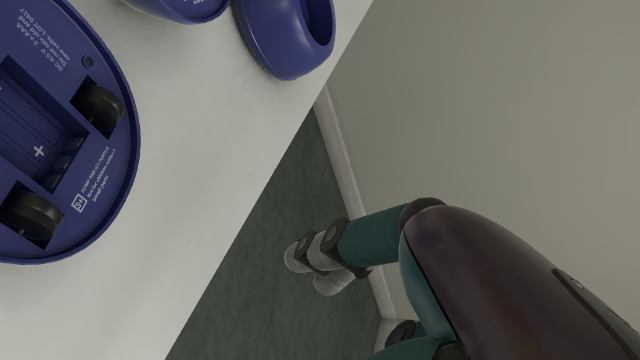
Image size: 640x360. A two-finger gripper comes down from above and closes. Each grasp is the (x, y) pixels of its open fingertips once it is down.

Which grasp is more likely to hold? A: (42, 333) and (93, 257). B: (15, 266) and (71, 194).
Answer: B

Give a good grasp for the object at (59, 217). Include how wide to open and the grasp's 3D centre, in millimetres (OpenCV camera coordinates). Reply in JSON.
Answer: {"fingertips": [[6, 253], [55, 180]], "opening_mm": 36, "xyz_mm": [-118, 14, 205]}

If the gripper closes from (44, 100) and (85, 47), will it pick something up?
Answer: No

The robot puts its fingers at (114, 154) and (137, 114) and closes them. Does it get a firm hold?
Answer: No

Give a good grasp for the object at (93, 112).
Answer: [[83, 136], [116, 82]]

